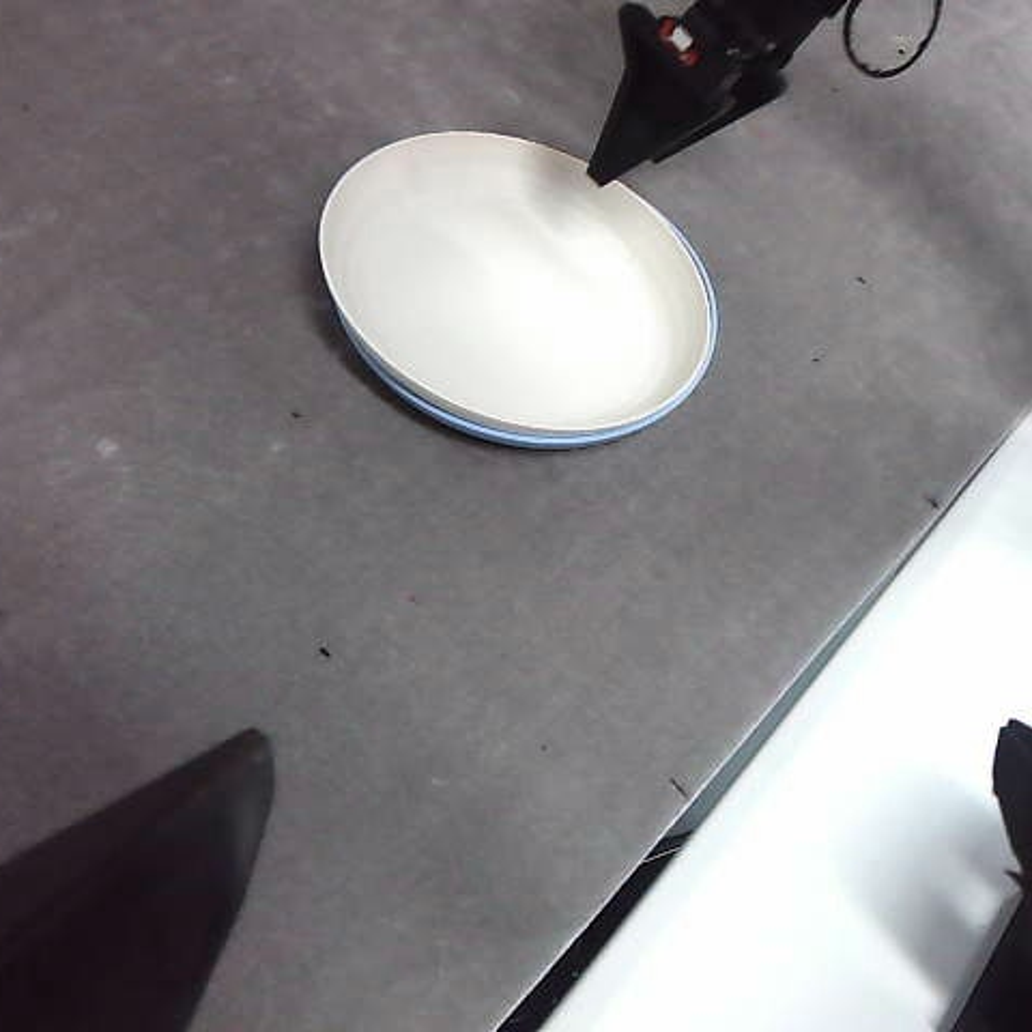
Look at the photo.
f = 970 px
the white plate how wide
Around 8.1 inches.

Need to know the nearer one: the white platform near (833, 901) or the white plate.
The white platform.

